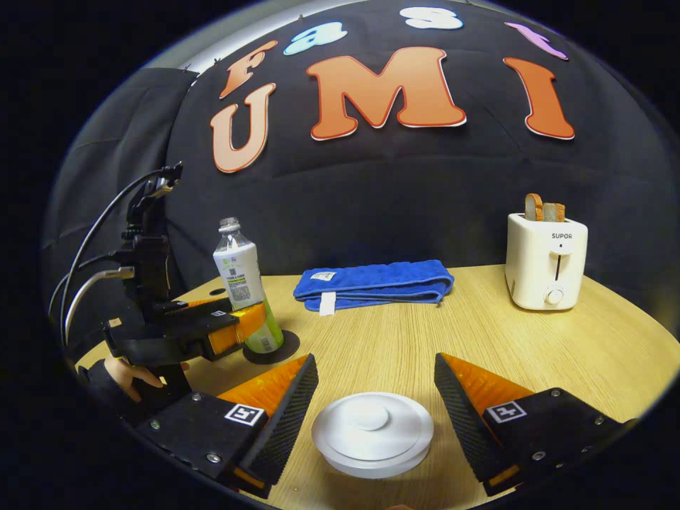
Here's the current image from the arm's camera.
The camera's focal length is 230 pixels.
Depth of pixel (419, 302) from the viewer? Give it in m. 0.400
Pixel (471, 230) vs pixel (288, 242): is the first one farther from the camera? no
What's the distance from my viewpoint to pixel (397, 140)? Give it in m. 0.453
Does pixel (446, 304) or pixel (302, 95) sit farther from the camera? pixel (302, 95)
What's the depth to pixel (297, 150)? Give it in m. 0.533
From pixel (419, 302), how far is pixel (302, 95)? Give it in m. 0.647
